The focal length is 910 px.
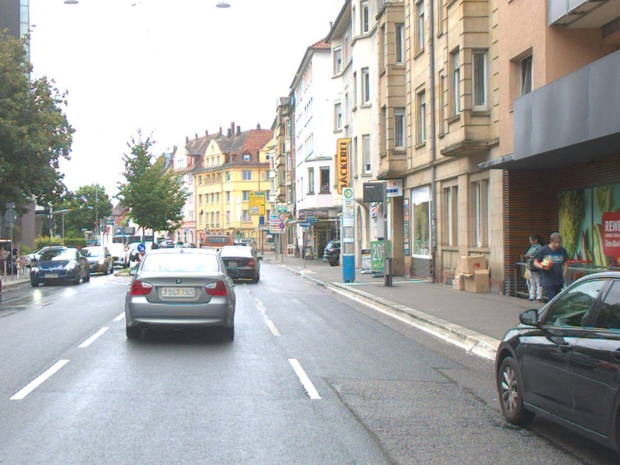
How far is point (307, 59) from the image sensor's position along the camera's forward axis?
75.1 m

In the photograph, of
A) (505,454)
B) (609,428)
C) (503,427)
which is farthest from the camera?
(503,427)

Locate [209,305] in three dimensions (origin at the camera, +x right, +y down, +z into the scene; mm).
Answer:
(-1489, 1031, 13290)

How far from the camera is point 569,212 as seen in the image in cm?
2313

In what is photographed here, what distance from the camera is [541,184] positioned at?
954 inches

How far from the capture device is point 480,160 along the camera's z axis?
26741 mm

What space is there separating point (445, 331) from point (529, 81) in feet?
29.4

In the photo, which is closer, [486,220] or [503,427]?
[503,427]

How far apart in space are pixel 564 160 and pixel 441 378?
40.6 ft

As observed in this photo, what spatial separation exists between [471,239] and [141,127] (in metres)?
22.8

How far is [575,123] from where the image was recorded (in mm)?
17576

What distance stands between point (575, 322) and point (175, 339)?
7.50 meters

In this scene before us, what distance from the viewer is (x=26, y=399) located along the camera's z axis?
859 centimetres

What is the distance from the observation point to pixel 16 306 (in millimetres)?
22678

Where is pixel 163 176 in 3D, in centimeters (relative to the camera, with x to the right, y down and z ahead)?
(-841, -307, 5150)

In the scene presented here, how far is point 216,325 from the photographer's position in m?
13.3

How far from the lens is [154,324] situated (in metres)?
13.2

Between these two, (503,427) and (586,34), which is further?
(586,34)

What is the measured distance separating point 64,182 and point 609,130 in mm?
42236

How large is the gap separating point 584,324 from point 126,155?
3993cm

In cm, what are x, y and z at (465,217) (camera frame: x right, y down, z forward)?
(476, -43, 2834)

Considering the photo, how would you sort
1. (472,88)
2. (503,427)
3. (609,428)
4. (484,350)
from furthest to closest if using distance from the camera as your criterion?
(472,88), (484,350), (503,427), (609,428)
